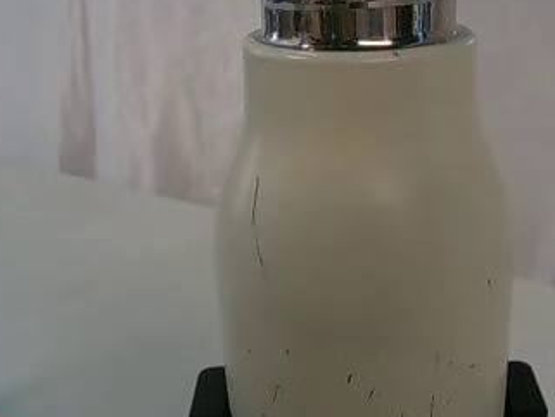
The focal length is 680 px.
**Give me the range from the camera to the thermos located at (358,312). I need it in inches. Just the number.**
5.2

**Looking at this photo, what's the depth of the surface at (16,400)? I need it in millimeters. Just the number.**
402

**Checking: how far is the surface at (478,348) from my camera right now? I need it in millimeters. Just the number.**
142

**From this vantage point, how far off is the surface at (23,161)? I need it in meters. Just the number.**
0.868

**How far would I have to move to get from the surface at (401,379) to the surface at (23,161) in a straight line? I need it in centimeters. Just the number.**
80.9

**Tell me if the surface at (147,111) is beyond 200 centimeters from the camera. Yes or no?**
No.

